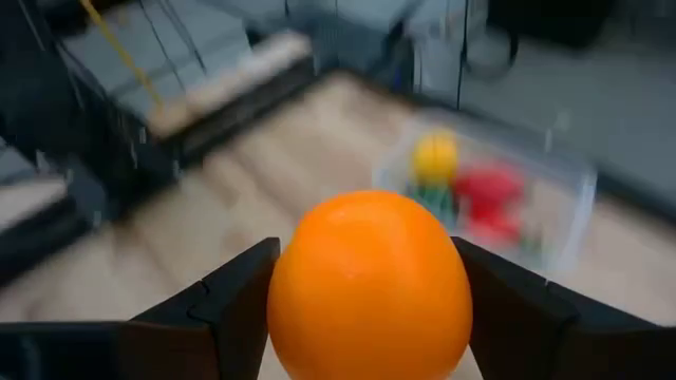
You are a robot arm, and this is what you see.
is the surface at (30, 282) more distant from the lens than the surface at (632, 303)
yes

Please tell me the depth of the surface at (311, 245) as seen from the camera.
approx. 8.3 centimeters

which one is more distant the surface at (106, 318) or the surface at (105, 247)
the surface at (105, 247)

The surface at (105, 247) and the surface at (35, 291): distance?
approx. 7.9 centimeters

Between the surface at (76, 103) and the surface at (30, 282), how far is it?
approx. 21.7 centimeters

